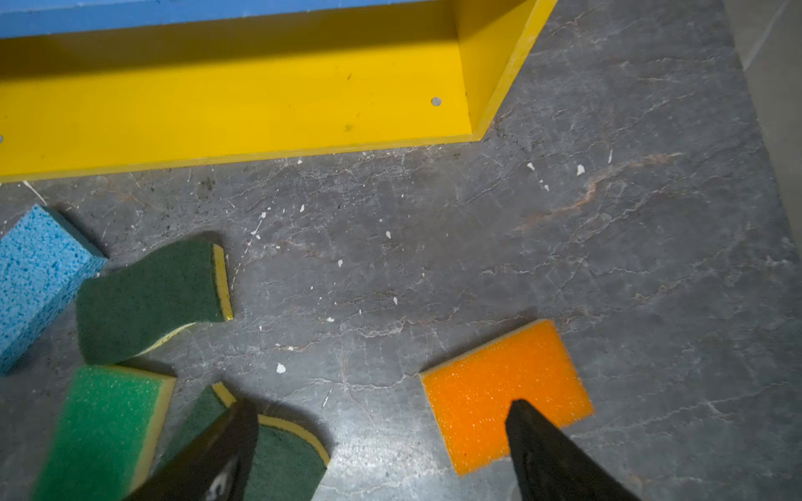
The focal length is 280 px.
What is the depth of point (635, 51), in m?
0.295
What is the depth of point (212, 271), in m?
0.233
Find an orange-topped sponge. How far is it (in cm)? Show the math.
Location: (522, 366)
Endpoints: (439, 425), (572, 364)
Size in pixels = √((572 − 439)² + (425 − 364)²) = 146 px
Real size ≈ 11.3 cm
Distance from the camera = focal length × real size ÷ size in pixels = 280 × 11.3 ÷ 146 = 21.7 cm
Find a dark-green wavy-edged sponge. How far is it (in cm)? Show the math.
Location: (135, 307)
Endpoints: (137, 262), (167, 340)
Size in pixels = √((167 − 137)² + (340 − 262)²) = 84 px
Real size ≈ 6.6 cm
Distance from the camera = focal length × real size ÷ size in pixels = 280 × 6.6 ÷ 84 = 22.0 cm
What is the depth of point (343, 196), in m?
0.268
